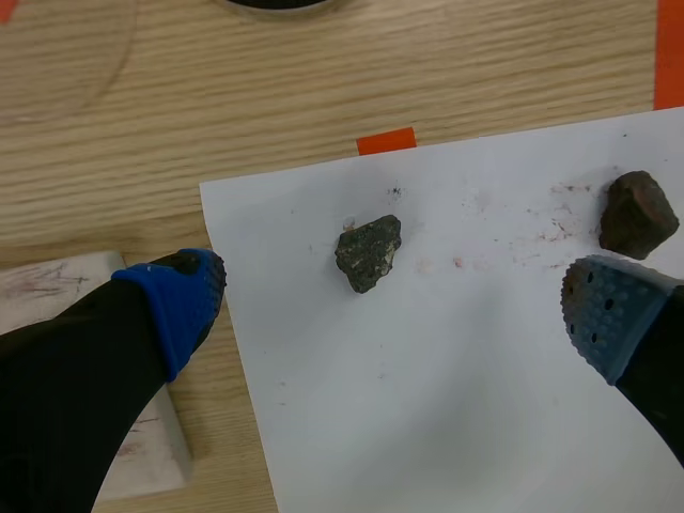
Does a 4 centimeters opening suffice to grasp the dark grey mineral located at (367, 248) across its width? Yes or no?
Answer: Yes.
